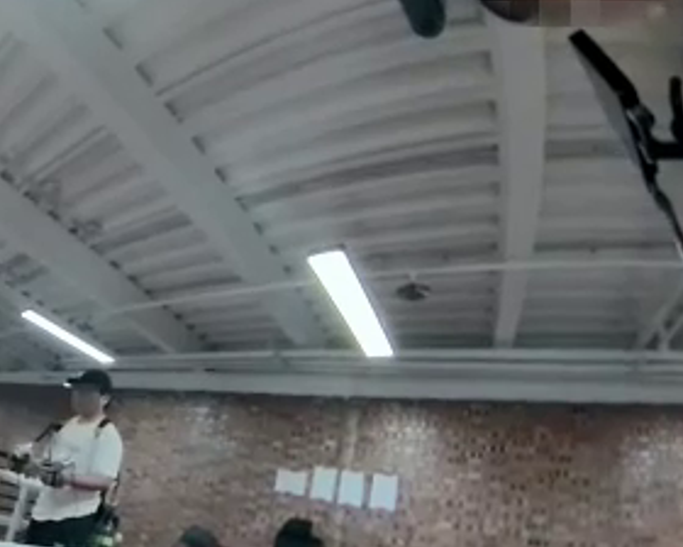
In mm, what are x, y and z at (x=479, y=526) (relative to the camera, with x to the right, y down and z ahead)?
(1163, 1776, 2409)

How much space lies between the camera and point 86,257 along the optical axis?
8.674 feet

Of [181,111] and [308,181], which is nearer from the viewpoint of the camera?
[181,111]

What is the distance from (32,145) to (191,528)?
3.500 metres

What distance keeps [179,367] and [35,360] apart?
208.2 cm

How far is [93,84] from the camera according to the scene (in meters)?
1.357

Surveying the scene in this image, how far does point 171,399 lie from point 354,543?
2.635m

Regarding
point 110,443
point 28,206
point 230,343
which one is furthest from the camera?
point 230,343

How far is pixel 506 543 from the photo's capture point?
2.295 m

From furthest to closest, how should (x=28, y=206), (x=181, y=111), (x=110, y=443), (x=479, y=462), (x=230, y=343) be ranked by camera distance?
(x=230, y=343) → (x=479, y=462) → (x=28, y=206) → (x=181, y=111) → (x=110, y=443)

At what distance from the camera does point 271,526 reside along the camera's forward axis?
2648mm

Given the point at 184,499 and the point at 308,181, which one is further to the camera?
the point at 184,499

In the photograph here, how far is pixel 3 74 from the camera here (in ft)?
4.847

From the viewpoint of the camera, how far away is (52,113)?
1.726 m

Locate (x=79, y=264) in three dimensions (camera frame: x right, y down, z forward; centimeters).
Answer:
(-208.9, -18.8, 256.1)

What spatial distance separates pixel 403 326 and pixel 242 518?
227.6cm

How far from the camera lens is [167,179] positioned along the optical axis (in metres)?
1.805

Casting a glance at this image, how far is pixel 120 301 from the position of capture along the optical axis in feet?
9.583

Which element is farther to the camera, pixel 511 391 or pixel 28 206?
pixel 511 391

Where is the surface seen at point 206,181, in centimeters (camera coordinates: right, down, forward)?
(-71.7, -53.6, 200.9)

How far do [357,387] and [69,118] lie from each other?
303.4 centimetres

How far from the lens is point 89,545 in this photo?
112.5 cm

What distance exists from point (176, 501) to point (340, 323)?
2.457m
